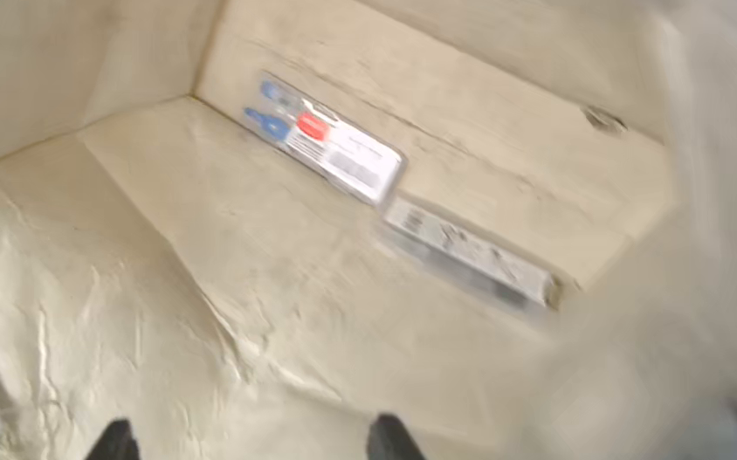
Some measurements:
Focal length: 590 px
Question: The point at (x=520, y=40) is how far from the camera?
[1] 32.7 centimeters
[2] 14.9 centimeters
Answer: 1

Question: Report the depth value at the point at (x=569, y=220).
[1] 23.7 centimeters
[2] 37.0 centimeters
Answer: 2

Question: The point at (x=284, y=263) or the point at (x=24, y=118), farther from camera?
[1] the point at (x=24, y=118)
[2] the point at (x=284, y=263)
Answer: 2

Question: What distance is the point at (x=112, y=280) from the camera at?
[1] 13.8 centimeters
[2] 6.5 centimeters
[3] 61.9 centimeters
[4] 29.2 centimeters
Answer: 4

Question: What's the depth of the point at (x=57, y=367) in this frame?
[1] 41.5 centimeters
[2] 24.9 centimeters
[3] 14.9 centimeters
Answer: 2

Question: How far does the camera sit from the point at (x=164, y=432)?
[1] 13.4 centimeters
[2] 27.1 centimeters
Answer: 2

